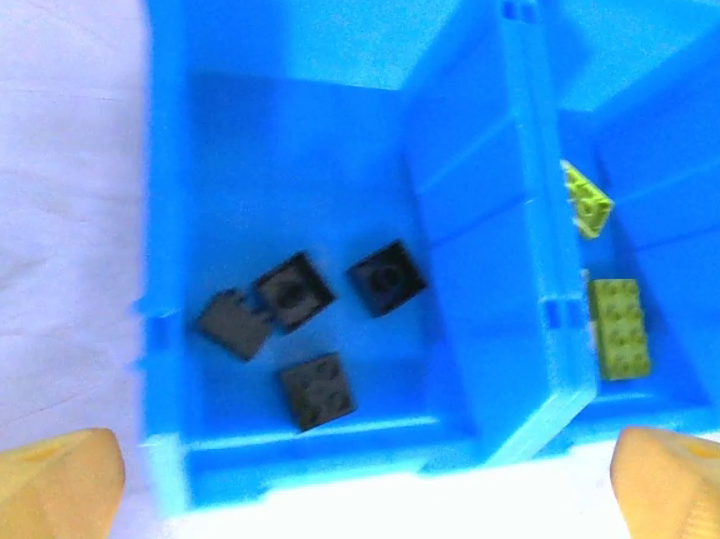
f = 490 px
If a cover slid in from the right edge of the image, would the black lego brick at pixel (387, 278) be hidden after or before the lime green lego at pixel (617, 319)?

After

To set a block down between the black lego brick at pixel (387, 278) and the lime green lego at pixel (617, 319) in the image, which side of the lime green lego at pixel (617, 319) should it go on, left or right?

Left

